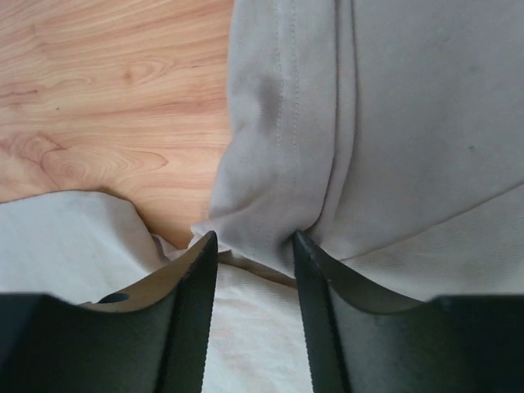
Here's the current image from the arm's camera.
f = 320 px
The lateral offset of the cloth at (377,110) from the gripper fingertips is 4.9 cm right.
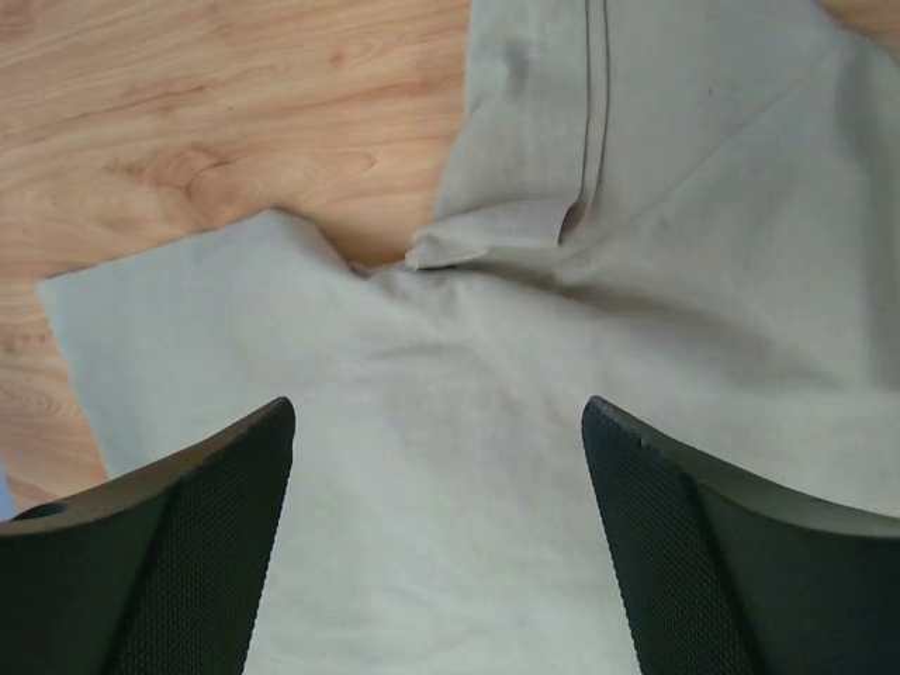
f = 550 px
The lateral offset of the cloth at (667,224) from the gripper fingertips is 9.0 cm right.
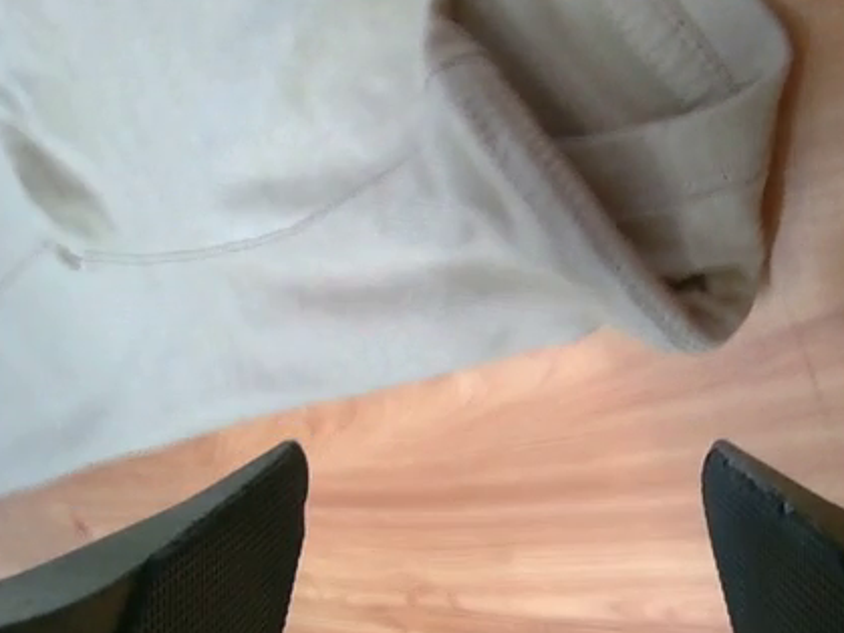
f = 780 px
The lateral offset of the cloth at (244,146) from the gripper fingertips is 7.9 cm left.
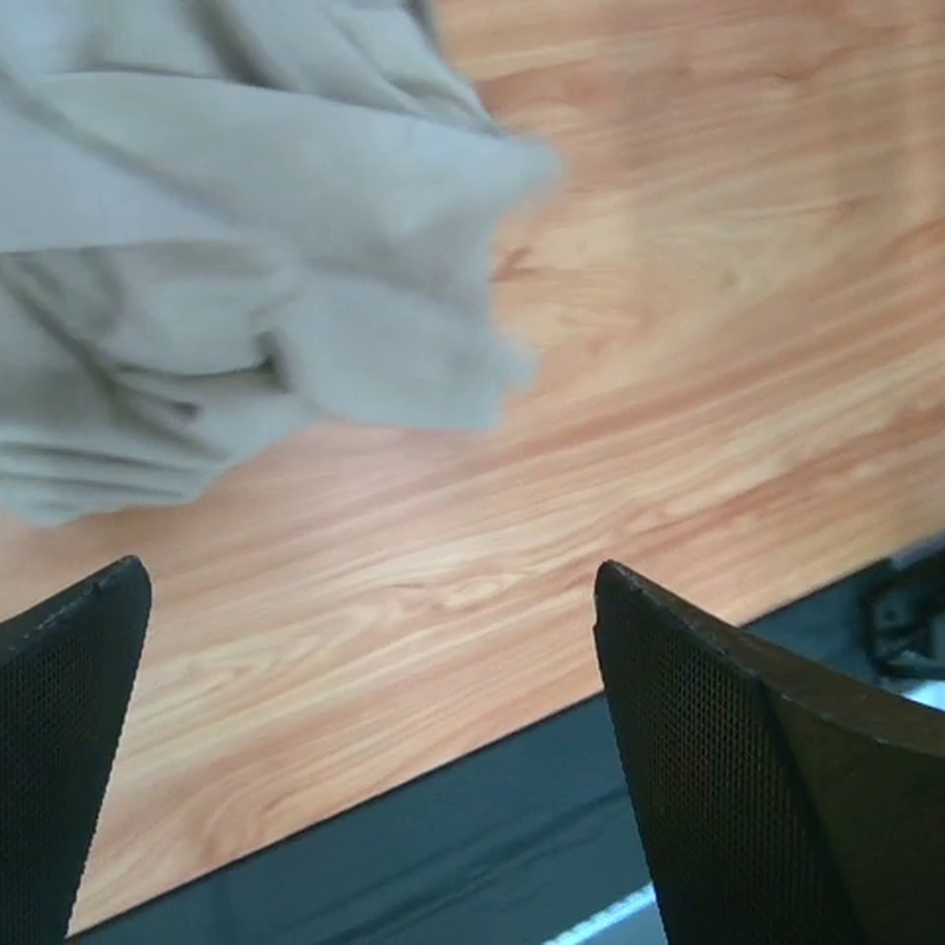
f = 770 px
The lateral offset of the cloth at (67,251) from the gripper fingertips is 10.2 cm left.
